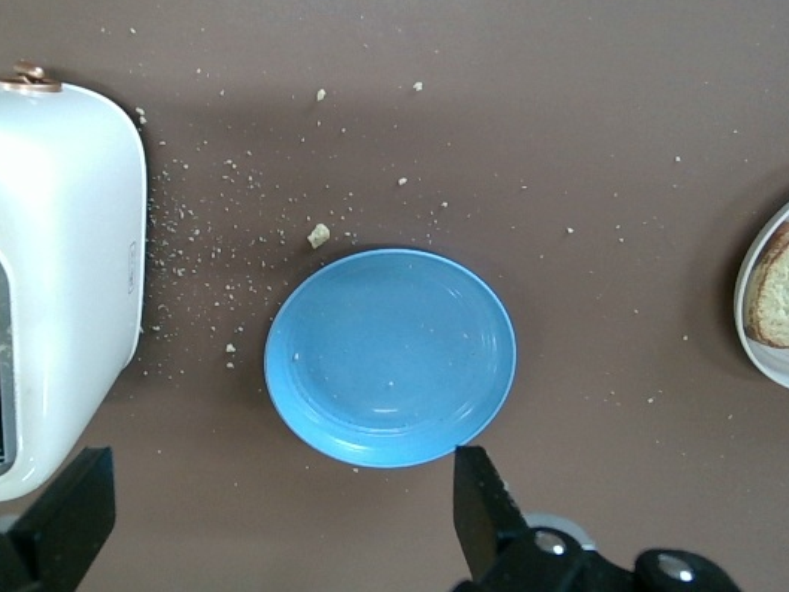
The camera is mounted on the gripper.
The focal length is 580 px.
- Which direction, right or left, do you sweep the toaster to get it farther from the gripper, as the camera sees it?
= left
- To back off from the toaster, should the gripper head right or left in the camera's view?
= right
